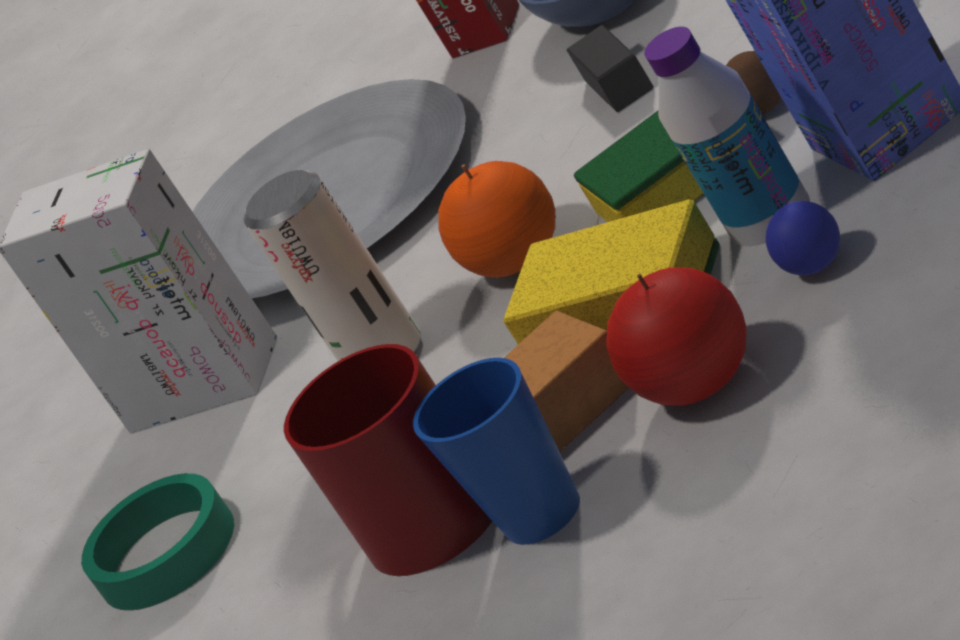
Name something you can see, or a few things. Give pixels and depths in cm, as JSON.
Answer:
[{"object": "mug", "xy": [382, 461], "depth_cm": 227.0}, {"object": "plate", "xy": [355, 159], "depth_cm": 273.0}]

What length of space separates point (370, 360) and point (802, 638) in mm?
360

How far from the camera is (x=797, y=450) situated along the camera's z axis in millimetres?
2221

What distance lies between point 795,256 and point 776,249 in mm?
12

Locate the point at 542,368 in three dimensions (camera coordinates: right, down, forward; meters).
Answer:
(0.036, 0.028, 2.338)

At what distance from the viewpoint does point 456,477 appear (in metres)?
2.26

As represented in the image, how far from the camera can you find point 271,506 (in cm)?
244.9

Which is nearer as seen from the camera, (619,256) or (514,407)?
(514,407)

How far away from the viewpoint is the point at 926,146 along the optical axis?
2.39 metres

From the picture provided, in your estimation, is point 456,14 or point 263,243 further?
point 456,14

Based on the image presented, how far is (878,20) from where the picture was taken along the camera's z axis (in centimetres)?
236.0

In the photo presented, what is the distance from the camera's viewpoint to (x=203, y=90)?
2.94 meters

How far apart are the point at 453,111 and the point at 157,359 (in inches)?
11.01

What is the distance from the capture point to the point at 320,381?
233.3 cm

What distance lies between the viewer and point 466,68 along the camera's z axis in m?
2.76

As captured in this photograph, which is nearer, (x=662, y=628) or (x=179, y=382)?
(x=662, y=628)

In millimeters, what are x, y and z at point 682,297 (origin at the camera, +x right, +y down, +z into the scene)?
(112, -12, 2268)

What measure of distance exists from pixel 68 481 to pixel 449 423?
40.0 cm
